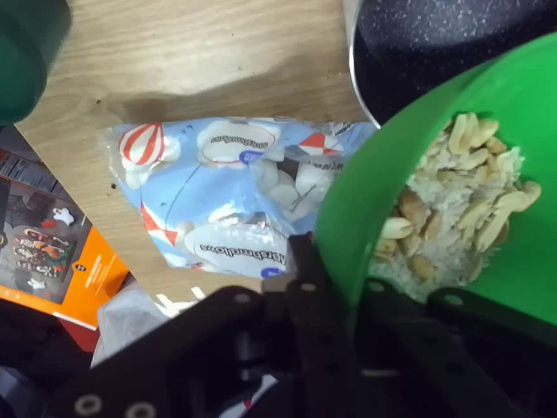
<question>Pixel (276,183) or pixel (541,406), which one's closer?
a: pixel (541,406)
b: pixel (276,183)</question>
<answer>a</answer>
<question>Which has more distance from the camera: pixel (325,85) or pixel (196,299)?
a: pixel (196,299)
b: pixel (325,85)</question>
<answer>a</answer>
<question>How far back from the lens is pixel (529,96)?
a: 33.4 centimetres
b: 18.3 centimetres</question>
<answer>b</answer>
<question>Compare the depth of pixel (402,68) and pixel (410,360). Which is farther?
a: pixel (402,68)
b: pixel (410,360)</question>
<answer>a</answer>
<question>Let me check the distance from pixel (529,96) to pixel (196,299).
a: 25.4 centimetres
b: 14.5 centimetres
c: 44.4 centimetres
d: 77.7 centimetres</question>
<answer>c</answer>
